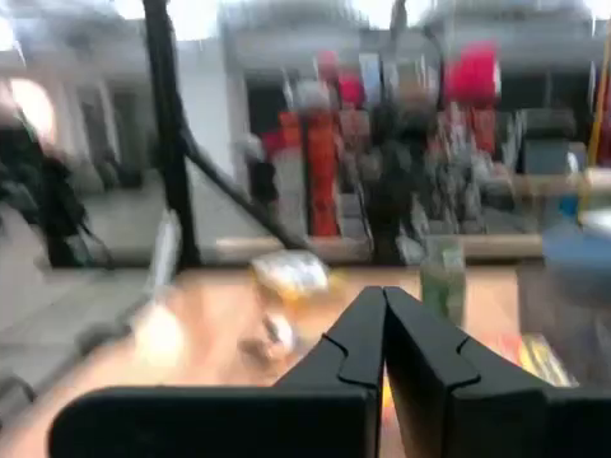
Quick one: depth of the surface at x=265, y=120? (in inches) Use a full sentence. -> Relative to the camera, the surface at x=265, y=120 sits at a depth of 171.7 inches.
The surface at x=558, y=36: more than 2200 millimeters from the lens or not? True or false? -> True.
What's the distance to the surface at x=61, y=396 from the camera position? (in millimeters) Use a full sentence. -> The camera is separated from the surface at x=61, y=396 by 439 millimeters.
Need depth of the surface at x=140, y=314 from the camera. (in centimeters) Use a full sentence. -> The surface at x=140, y=314 lies at roughly 62.3 centimeters from the camera.
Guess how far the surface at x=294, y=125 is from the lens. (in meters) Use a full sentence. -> The distance from the camera to the surface at x=294, y=125 is 2.711 meters.
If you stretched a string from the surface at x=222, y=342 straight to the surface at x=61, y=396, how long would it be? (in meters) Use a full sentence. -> The actual distance between the surface at x=222, y=342 and the surface at x=61, y=396 is close to 0.171 meters.
